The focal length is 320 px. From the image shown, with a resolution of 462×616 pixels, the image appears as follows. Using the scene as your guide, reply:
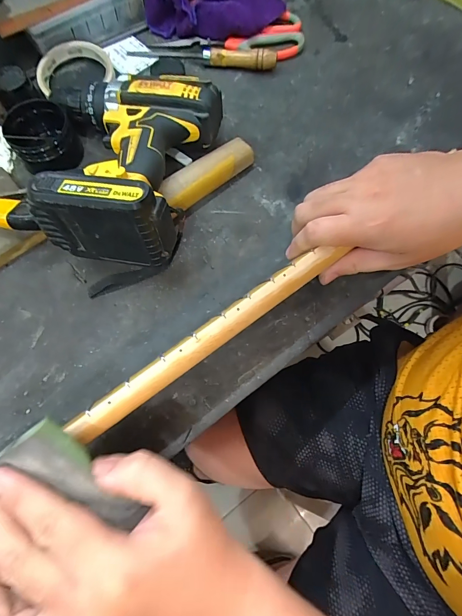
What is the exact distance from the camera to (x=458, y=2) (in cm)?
47.2

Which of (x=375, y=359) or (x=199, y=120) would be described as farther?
(x=375, y=359)

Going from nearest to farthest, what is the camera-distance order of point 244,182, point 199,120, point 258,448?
point 199,120, point 244,182, point 258,448

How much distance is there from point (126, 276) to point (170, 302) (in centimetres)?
5.2

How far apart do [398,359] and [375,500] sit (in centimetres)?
19.1

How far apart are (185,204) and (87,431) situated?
0.240 m

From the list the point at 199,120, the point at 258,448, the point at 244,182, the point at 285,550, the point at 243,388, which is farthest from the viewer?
the point at 285,550

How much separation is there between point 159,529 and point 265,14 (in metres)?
0.577

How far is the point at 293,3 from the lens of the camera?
1.545 ft

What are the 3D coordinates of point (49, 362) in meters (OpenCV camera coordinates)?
(-0.172, 0.053, 0.295)

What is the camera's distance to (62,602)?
15.8 cm

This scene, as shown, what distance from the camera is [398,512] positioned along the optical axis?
0.377m

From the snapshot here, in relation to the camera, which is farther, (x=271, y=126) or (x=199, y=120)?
(x=271, y=126)

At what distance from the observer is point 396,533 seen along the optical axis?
0.377m

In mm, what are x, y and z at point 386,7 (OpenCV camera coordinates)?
(212, -408, 470)

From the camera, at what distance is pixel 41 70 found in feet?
1.342

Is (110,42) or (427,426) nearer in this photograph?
(427,426)

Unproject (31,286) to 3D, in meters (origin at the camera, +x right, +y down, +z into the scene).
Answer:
(-0.204, -0.021, 0.322)

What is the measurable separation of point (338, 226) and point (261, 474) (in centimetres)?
35.8

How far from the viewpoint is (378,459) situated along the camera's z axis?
0.404 m

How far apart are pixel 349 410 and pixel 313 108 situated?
38.7cm

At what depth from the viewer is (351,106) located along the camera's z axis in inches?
16.33

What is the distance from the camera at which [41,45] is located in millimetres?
412
